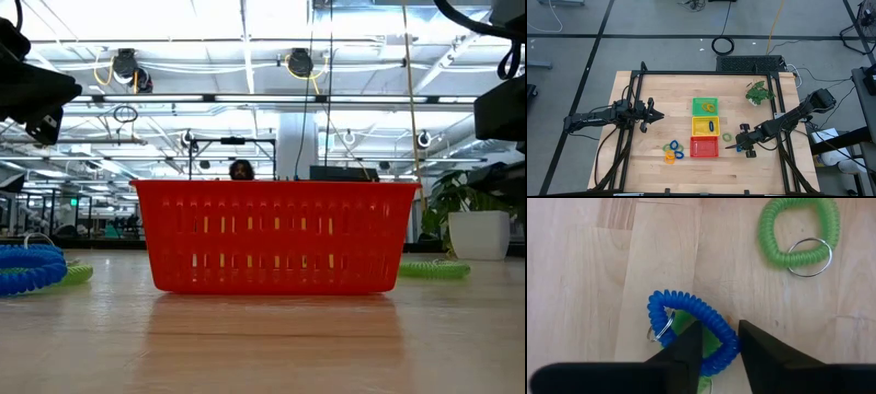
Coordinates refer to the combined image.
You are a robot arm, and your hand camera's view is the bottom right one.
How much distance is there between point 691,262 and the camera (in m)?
0.115

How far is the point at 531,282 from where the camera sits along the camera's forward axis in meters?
0.121

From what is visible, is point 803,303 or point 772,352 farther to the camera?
point 803,303

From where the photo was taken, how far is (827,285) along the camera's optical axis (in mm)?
109

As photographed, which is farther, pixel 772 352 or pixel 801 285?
pixel 801 285

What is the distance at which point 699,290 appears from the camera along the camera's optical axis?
0.373 ft

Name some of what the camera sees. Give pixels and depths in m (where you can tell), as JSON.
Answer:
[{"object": "blue keychain", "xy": [714, 323], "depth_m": 0.094}, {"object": "green coil", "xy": [702, 338]}]

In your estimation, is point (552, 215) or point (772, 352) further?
point (552, 215)

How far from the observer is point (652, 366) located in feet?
0.117

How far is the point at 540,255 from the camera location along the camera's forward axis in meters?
0.122

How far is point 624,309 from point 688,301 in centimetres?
4.8

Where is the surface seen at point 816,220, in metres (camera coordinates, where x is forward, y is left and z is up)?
(0.113, -0.073, 0.050)

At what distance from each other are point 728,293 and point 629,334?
6.9cm

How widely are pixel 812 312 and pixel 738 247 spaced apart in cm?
6.2

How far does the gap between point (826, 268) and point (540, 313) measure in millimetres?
190

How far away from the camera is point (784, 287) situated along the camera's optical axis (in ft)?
0.363

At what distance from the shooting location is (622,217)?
12.0cm

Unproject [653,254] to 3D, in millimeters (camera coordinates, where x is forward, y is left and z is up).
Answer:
(117, 33, 29)
